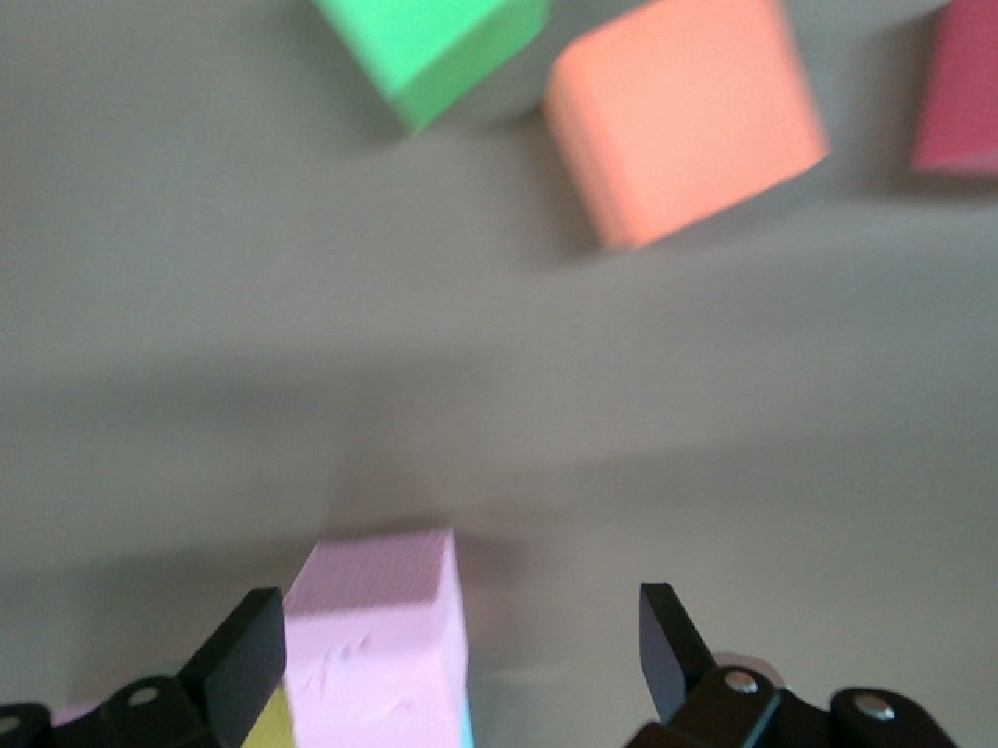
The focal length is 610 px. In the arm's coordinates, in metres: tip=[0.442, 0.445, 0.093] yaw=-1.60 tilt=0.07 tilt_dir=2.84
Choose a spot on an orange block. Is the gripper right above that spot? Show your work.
Orange block: at (680, 109)
Spot straight below the gripper: (479, 473)
Error right in the image ≈ 0.065 m
Error up in the image ≈ 0.133 m
Image right, in the arm's axes = (cos(yaw), sin(yaw)) = (cos(-1.60), sin(-1.60)) = (-0.029, -1.000)
Image up, in the arm's axes = (-sin(yaw), cos(yaw)) = (1.000, -0.029)
Move = error right · image right + error up · image up = 0.065 · (-0.029, -1.000) + 0.133 · (1.000, -0.029) = (0.131, -0.069) m
Goal = tip + move = (0.442, 0.445) + (0.131, -0.069) = (0.573, 0.376) m
Length of the move = √(0.131² + (-0.069)²) = 0.148 m
Lined up (within 0.02 m)? 0.148 ≥ 0.02, so no
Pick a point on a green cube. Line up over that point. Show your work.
Green cube: at (424, 53)
Spot straight below the gripper: (479, 473)
Error right in the image ≈ -0.010 m
Error up in the image ≈ 0.150 m
Image right, in the arm's axes = (cos(yaw), sin(yaw)) = (cos(-1.60), sin(-1.60)) = (-0.029, -1.000)
Image up, in the arm's axes = (-sin(yaw), cos(yaw)) = (1.000, -0.029)
Move = error right · image right + error up · image up = -0.010 · (-0.029, -1.000) + 0.150 · (1.000, -0.029) = (0.150, 0.006) m
Goal = tip + move = (0.442, 0.445) + (0.150, 0.006) = (0.592, 0.451) m
Length of the move = √(0.150² + 0.006²) = 0.150 m
Lined up to begin with (within 0.02 m)? 0.150 ≥ 0.02, so no
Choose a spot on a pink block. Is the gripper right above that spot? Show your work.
Pink block: at (958, 136)
Spot straight below the gripper: (479, 473)
Error right in the image ≈ 0.177 m
Error up in the image ≈ 0.132 m
Image right, in the arm's axes = (cos(yaw), sin(yaw)) = (cos(-1.60), sin(-1.60)) = (-0.029, -1.000)
Image up, in the arm's axes = (-sin(yaw), cos(yaw)) = (1.000, -0.029)
Move = error right · image right + error up · image up = 0.177 · (-0.029, -1.000) + 0.132 · (1.000, -0.029) = (0.127, -0.181) m
Goal = tip + move = (0.442, 0.445) + (0.127, -0.181) = (0.569, 0.264) m
Length of the move = √(0.127² + (-0.181)²) = 0.221 m
Lined up (within 0.02 m)? 0.221 ≥ 0.02, so no
